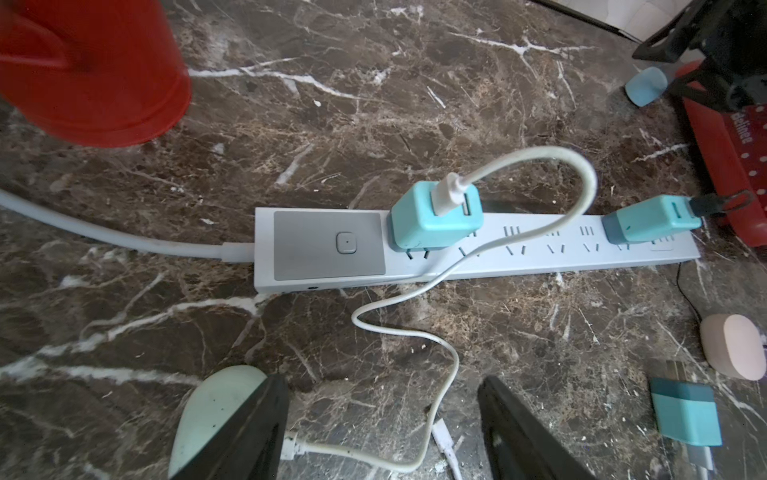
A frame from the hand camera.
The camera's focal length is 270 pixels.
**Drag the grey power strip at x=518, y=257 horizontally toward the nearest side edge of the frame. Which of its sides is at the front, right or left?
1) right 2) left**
1

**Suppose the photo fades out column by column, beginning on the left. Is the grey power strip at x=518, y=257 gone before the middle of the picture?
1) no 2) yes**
1

